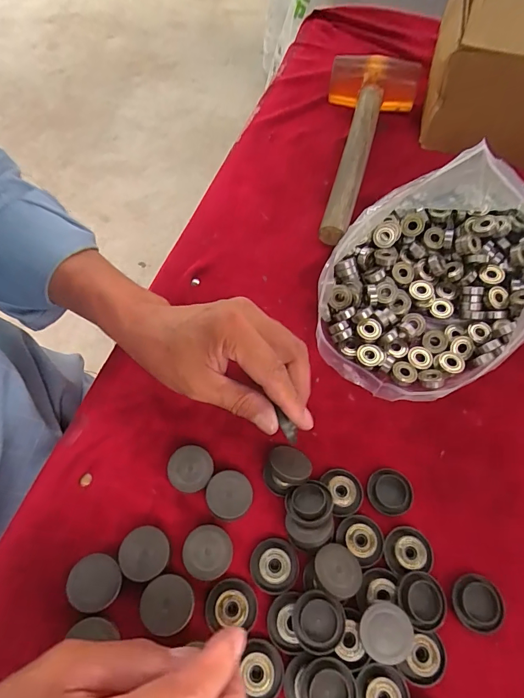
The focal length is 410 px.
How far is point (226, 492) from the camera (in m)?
0.289
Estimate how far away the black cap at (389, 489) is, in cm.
30.4
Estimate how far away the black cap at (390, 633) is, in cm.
25.5
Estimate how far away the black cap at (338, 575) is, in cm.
27.0
